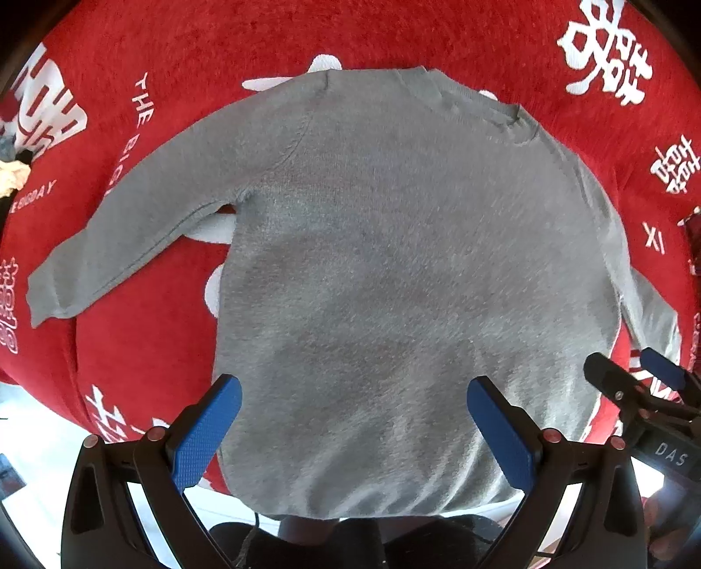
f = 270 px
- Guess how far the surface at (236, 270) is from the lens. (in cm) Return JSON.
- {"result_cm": 17.9}
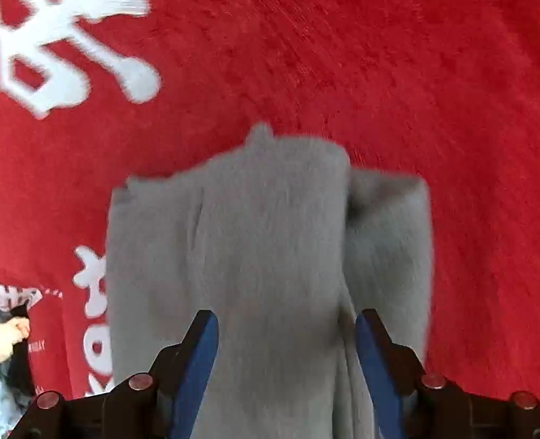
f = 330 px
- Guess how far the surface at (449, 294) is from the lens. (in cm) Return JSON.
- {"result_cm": 13.2}
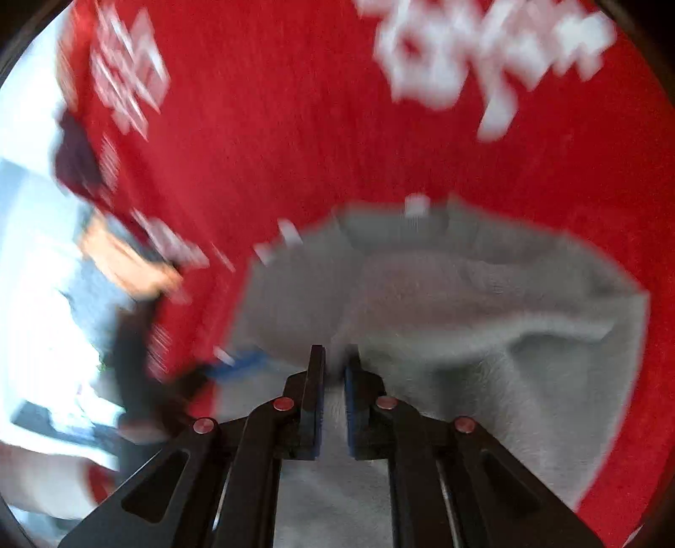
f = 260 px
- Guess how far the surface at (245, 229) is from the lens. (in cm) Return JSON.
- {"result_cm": 41.1}
